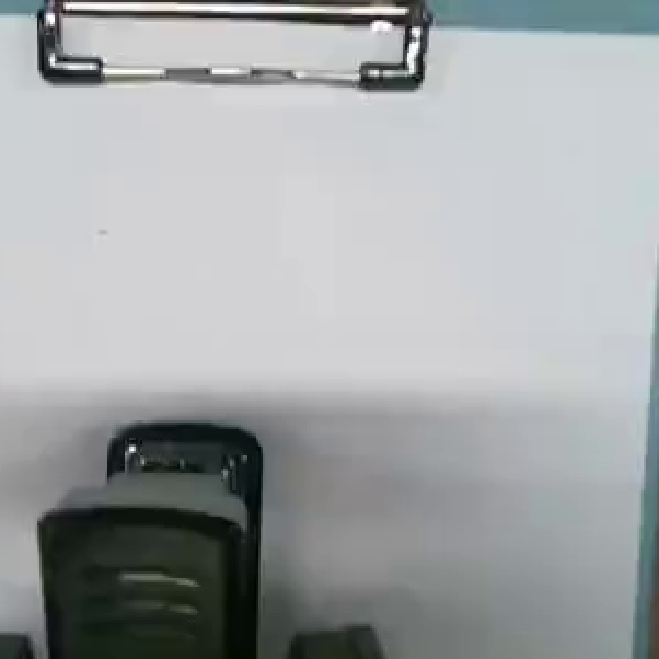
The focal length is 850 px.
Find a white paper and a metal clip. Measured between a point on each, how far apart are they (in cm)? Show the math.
White paper: pixel (235, 230), depth: about 21.3 cm
Metal clip: pixel (230, 33), depth: about 21.0 cm
Gap across the image: about 4.9 cm
Depth gap = 21.3 - 21.0 = 0.3 cm
Distance = sqrt(gap across the image^2 + depth gap^2) = sqrt(4.9^2 + 0.3^2) = 4.9 cm
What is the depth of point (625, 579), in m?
0.215
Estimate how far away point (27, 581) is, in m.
0.219
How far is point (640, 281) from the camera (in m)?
0.211
